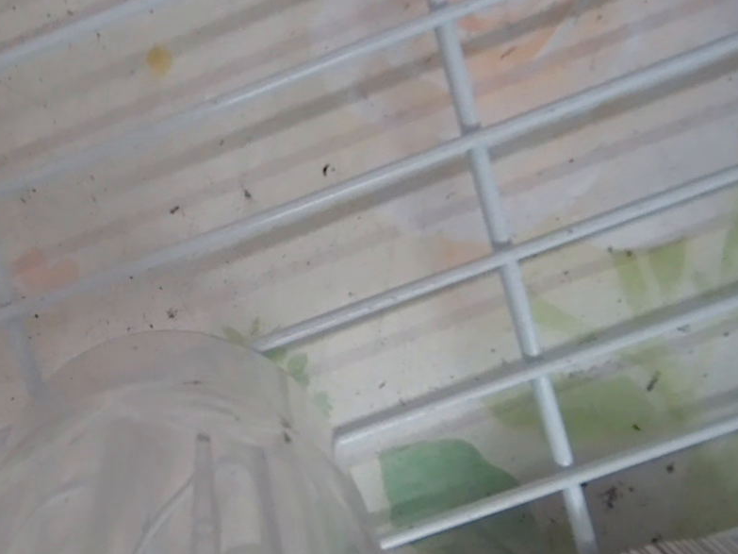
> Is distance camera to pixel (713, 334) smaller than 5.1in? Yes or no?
No.
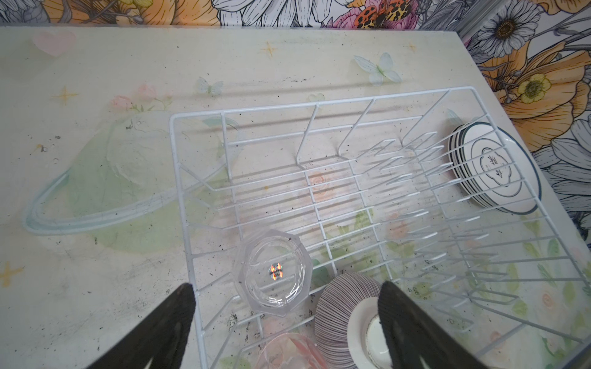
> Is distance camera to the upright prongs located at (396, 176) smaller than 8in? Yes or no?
No.
